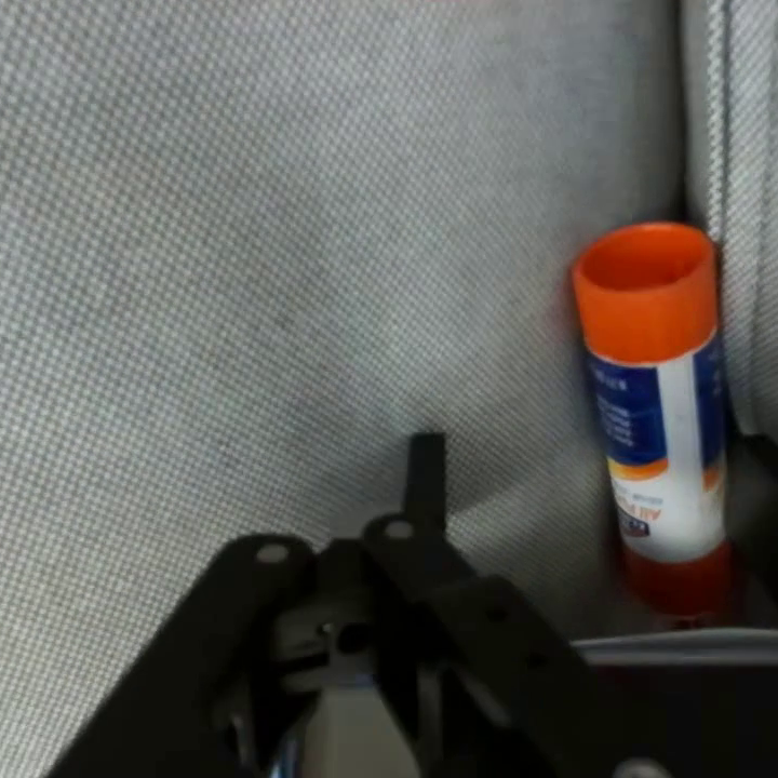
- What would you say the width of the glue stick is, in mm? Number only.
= 28
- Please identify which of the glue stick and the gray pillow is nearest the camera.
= gray pillow
